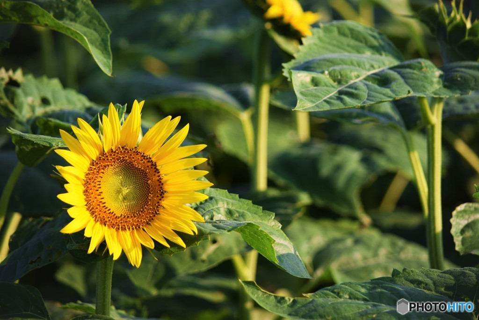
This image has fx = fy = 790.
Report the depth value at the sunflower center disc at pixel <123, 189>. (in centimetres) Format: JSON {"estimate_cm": 74.4}
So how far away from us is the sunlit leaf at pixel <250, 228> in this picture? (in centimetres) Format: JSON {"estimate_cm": 71.6}
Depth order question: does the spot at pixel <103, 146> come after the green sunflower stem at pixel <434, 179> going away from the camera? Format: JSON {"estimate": false}
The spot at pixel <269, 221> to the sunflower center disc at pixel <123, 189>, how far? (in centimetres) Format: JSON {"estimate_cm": 14.1}
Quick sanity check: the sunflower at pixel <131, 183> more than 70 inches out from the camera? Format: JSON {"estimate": false}
